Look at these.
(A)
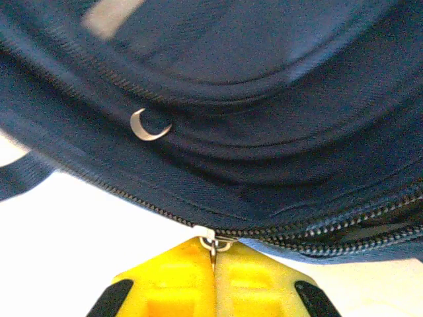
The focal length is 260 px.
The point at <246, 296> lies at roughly 6 cm from the camera.
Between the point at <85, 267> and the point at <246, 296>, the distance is 15 cm.
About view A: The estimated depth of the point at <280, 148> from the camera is 12 cm.
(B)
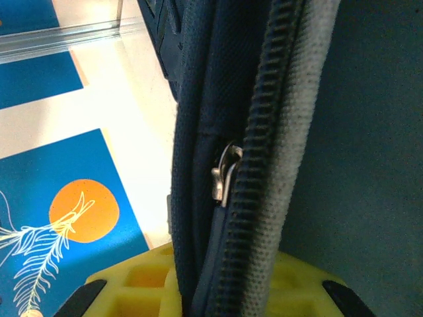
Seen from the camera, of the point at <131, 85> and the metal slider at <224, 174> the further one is the point at <131, 85>.
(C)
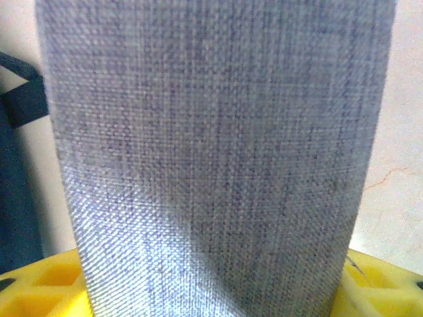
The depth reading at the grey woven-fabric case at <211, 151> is 5 cm.
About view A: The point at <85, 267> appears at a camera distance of 17 cm.
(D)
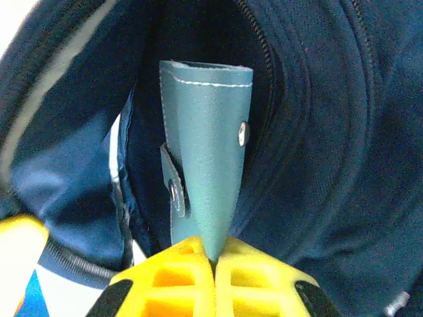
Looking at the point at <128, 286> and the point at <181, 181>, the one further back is the point at <181, 181>.
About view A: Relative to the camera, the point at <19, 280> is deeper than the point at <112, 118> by 4 cm.
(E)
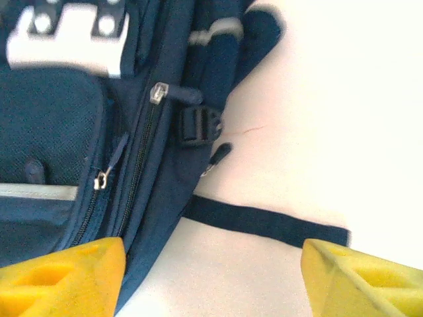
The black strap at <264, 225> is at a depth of 23 cm.
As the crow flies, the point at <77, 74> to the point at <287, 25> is 22 cm.
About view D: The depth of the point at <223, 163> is 7 cm.
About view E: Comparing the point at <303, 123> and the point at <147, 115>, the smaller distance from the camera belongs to the point at <147, 115>.
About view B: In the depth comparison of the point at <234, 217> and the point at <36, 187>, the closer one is the point at <234, 217>.
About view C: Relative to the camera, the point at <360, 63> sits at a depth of 5 cm.
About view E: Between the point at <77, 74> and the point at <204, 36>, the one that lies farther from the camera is the point at <204, 36>.
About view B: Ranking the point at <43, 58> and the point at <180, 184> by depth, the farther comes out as the point at <43, 58>.
